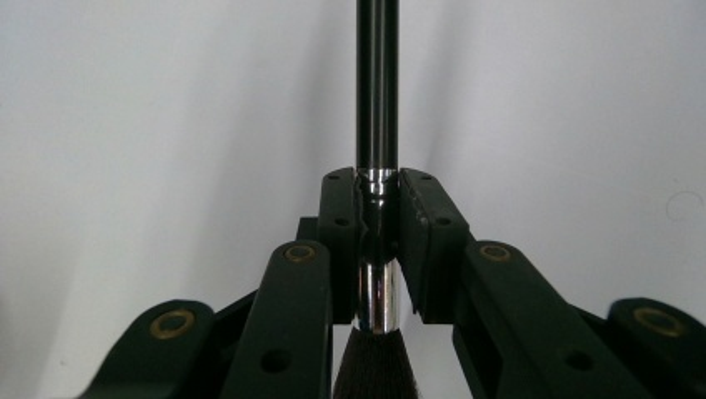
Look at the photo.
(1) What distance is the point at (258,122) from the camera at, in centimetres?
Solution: 16.1 centimetres
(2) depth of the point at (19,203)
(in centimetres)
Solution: 16.6 centimetres
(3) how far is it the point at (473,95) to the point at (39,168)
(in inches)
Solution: 7.9 inches
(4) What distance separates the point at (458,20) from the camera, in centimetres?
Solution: 15.8 centimetres
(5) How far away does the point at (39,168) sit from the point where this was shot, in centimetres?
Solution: 16.6 centimetres
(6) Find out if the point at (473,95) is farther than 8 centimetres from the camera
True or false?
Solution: true
